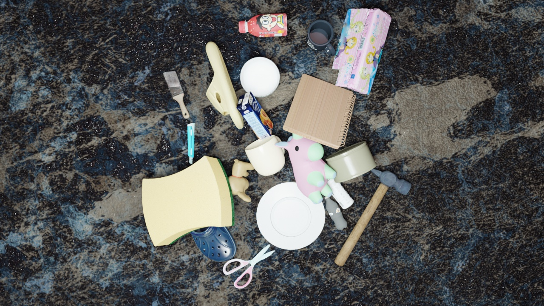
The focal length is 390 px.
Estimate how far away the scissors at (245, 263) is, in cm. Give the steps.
Edge pixels: (233, 284), (274, 250)
Actual span across the line of sight ≈ 16.2 cm
Apparent span = √((274 - 233)² + (284 - 250)²) = 53 px
Distance from the camera = focal length × actual span / apparent span = 390 × 16.2 / 53 = 119.2 cm
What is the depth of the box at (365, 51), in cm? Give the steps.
Edge pixels: (373, 8), (350, 89)
Actual span across the line of sight ≈ 24.3 cm
Apparent span = √((373 - 350)² + (89 - 8)²) = 84 px
Distance from the camera = focal length × actual span / apparent span = 390 × 24.3 / 84 = 112.8 cm
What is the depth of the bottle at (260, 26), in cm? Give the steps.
Edge pixels: (238, 27), (287, 24)
Actual span across the line of sight ≈ 14.0 cm
Apparent span = √((287 - 238)² + (27 - 24)²) = 49 px
Distance from the camera = focal length × actual span / apparent span = 390 × 14.0 / 49 = 111.4 cm
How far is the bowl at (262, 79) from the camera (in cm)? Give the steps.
Edge pixels: (259, 56), (259, 97)
Actual span across the line of sight ≈ 11.7 cm
Apparent span = 97 - 56 = 41 px
Distance from the camera = focal length × actual span / apparent span = 390 × 11.7 / 41 = 111.3 cm
